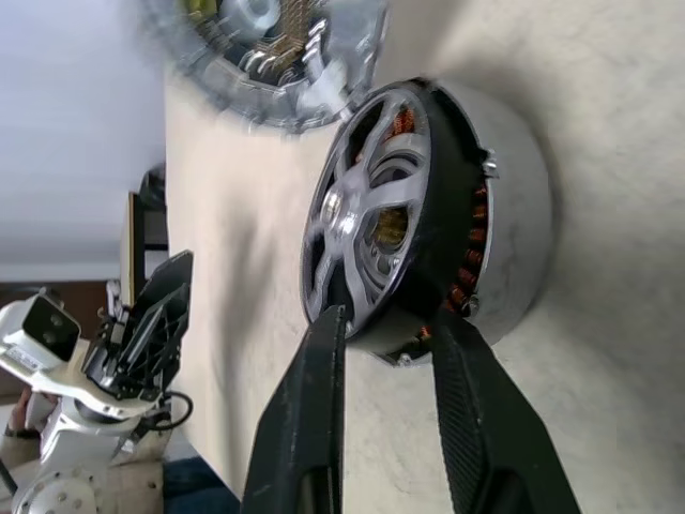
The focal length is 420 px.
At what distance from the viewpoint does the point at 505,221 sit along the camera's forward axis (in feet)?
0.323

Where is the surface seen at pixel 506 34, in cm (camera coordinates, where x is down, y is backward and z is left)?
(-6.7, -12.5, -5.1)

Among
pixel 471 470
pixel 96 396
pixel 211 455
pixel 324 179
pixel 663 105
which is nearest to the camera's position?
pixel 471 470

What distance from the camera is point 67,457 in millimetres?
295

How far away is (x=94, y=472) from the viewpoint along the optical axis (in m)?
0.310

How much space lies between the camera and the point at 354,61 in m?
0.133

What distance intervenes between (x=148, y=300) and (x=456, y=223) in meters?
0.253

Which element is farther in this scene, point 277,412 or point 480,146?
point 480,146

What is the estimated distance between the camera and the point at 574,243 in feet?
0.345

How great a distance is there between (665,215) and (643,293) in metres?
0.017

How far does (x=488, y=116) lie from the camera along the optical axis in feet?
0.320

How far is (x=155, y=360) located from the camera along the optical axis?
0.931 ft

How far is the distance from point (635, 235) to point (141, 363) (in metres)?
0.282

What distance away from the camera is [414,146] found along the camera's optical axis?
9.8 centimetres

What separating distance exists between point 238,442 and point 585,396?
0.326 metres

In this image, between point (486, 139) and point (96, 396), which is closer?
point (486, 139)

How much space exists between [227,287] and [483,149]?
0.321m

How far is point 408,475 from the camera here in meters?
0.158

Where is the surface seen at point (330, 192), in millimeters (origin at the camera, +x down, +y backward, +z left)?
(-20, -132, 2)

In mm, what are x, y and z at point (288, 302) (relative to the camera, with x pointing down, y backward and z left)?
(29, -273, 31)

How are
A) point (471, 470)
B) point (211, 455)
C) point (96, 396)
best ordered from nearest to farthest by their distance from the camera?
point (471, 470)
point (96, 396)
point (211, 455)

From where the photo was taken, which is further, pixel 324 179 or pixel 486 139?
pixel 324 179

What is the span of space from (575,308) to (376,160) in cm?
6.3
